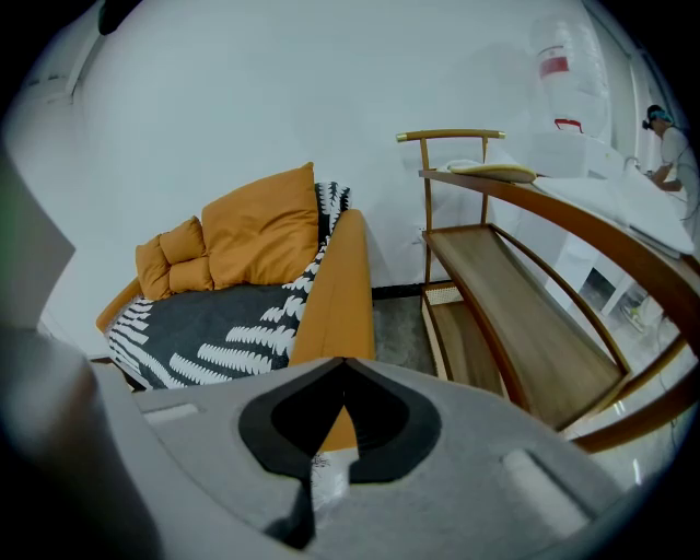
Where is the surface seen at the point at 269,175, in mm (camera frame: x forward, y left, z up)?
(555, 307, 397)

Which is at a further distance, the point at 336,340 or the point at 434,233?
the point at 434,233

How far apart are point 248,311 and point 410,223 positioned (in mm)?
677

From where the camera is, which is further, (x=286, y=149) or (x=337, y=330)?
(x=286, y=149)

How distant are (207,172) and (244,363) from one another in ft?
2.608

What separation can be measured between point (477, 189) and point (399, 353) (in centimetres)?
65.3

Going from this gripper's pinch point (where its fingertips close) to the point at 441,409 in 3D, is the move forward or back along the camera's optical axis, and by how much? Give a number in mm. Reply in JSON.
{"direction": "back", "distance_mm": 61}

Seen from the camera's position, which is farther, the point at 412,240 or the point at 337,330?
the point at 412,240

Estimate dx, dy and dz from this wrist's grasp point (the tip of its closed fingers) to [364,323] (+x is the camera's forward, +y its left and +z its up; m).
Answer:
(0.086, -0.027, -0.003)

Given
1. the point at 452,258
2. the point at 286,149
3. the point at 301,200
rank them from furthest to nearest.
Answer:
1. the point at 286,149
2. the point at 301,200
3. the point at 452,258

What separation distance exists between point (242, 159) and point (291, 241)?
447 mm

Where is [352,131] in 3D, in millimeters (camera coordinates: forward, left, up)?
(464, -17, 501)

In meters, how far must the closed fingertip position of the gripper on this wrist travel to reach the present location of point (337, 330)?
0.069

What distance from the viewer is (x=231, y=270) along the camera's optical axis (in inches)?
20.79

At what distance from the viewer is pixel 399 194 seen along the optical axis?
586mm

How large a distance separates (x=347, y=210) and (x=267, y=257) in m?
0.331

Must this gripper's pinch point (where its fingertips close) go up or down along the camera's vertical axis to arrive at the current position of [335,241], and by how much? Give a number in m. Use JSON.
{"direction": "up", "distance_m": 0.137}

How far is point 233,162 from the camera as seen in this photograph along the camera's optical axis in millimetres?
514

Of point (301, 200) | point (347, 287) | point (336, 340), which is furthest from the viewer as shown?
point (301, 200)

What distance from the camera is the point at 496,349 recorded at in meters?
0.195

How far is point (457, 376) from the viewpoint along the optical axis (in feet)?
1.614

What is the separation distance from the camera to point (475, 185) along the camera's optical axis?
19.9 centimetres

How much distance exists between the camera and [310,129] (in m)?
0.460

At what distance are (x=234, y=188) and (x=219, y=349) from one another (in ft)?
2.068

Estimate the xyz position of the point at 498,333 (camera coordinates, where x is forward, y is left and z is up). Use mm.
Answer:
(210, -248, -93)

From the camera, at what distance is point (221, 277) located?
0.552m

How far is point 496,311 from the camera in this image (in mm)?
249
